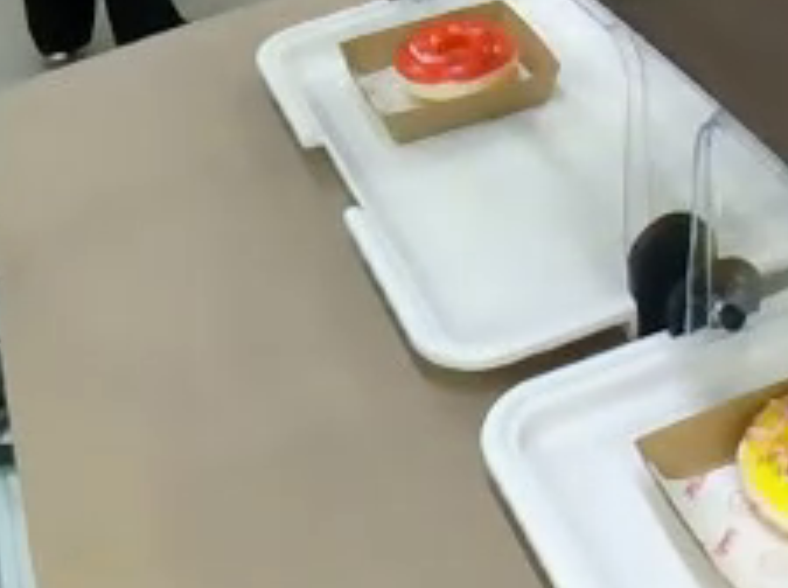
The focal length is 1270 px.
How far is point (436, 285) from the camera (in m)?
0.789
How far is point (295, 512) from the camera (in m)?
0.690
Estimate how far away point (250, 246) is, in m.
0.872
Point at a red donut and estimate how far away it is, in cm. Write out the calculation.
Location: (457, 54)
Edges: (397, 57), (516, 57)
Span in the image = 516 - 397 = 119 px
Physical span ≈ 9.2 cm
Depth = focal length * physical span / span in the image = 1270 * 9.2 / 119 = 98.2 cm
